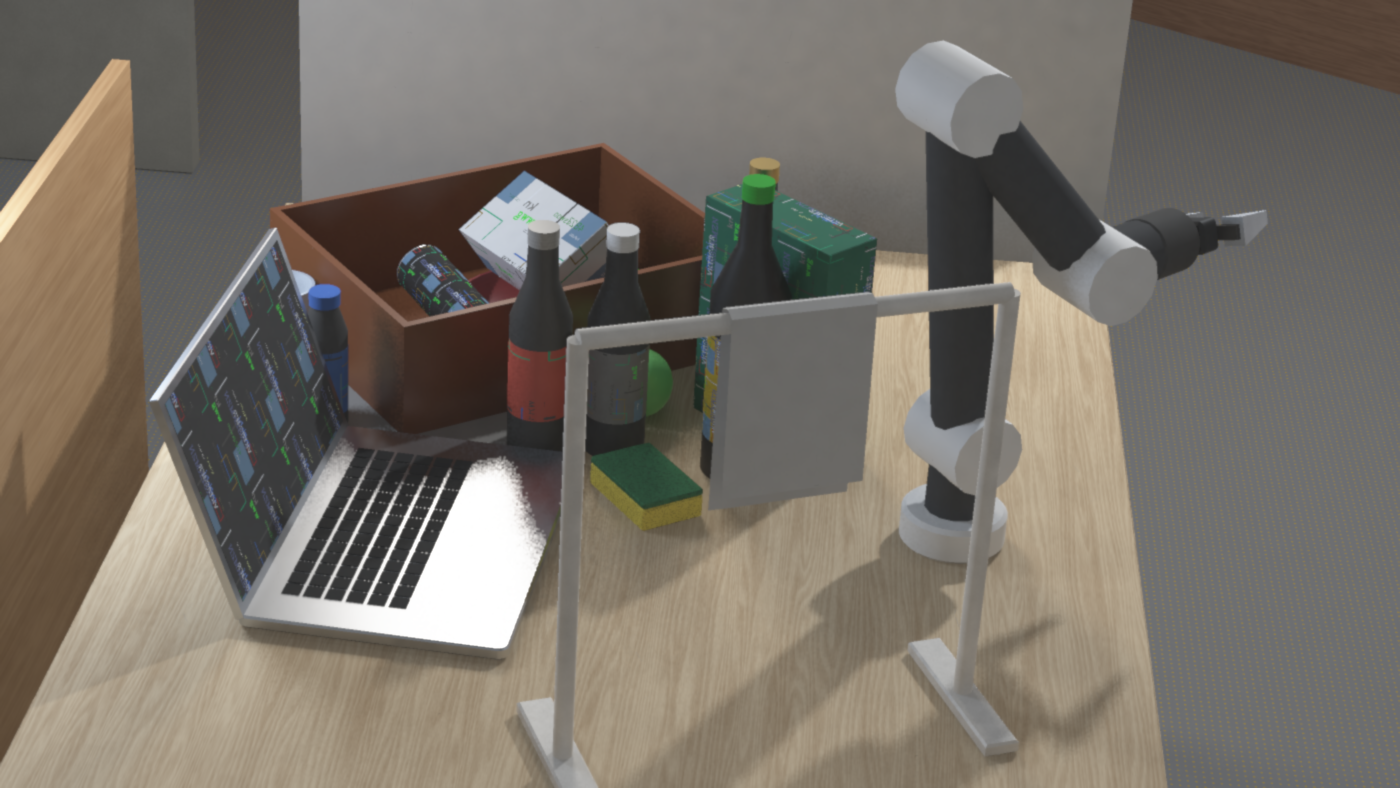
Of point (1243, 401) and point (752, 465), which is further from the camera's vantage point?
point (1243, 401)

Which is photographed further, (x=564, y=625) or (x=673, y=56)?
(x=673, y=56)

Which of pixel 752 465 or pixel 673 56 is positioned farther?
pixel 673 56

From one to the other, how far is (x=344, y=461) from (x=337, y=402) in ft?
0.240

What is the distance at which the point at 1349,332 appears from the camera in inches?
180.28

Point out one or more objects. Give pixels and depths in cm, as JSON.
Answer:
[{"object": "laptop", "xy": [345, 492], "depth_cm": 253.1}]

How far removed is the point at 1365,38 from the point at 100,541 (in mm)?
3301

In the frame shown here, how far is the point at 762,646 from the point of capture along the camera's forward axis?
2.368 metres

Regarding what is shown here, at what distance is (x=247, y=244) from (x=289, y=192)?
0.739 feet

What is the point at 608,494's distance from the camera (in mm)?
2568

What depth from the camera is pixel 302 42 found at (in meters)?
3.178

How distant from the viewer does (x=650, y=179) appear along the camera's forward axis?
2933 mm

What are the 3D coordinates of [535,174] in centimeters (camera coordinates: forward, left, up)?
(297.2, 17.8, 23.8)

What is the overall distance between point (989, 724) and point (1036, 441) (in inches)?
20.42

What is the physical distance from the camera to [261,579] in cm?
239.0

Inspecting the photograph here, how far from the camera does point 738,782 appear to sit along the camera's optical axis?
7.194 feet

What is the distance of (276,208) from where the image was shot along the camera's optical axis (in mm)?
2817

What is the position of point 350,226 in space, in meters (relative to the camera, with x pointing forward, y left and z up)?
(2.870, 0.366, 0.175)
